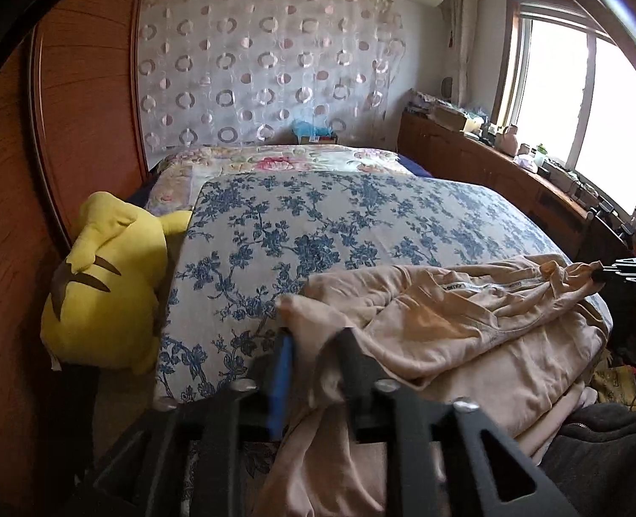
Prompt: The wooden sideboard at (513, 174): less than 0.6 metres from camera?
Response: no

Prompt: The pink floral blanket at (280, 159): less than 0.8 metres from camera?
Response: no

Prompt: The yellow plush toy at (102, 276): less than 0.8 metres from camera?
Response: yes

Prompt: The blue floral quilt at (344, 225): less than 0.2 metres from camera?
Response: no

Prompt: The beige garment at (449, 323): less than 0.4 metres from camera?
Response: yes

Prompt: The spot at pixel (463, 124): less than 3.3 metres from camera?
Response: yes

